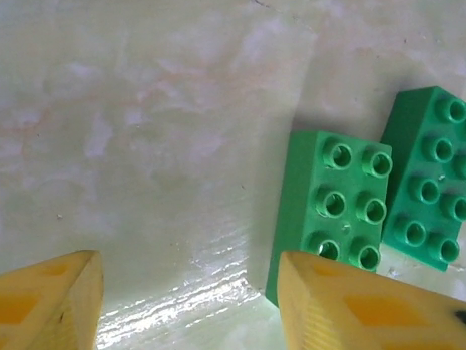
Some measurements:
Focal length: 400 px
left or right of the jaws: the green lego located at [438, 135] Right
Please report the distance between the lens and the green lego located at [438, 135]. 146 millimetres
